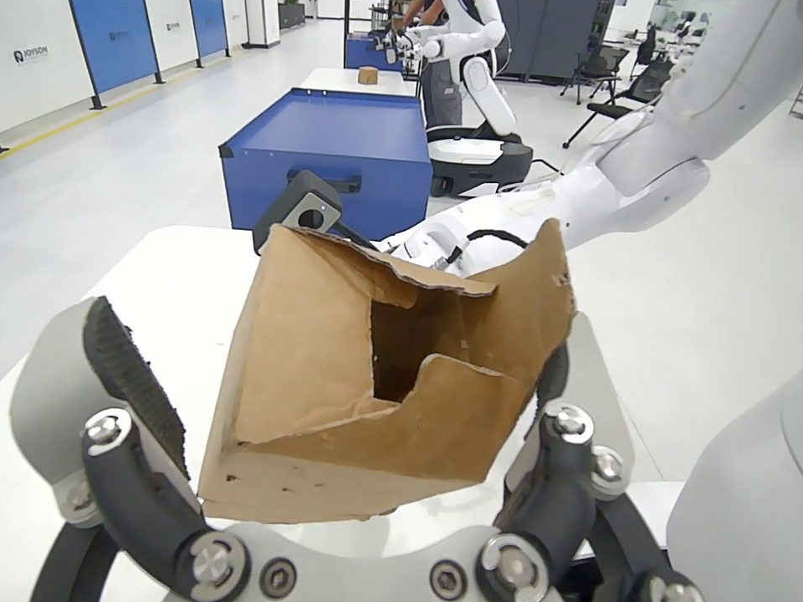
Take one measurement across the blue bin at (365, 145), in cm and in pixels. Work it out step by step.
Real size ≈ 40.0 cm
Opposite edges: (221, 157), (431, 170)
Size in the image = √((431 - 221)² + (170 - 157)²) = 210 px
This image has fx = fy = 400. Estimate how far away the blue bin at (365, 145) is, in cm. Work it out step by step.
Depth = focal length × real size / size in the image = 400 × 40.0 / 210 = 76.2 cm
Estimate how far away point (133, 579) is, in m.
0.31
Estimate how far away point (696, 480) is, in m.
0.33
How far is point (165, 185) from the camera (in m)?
2.52
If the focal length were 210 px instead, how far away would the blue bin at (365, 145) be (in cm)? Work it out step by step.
Depth = focal length × real size / size in the image = 210 × 40.0 / 210 = 40.0 cm
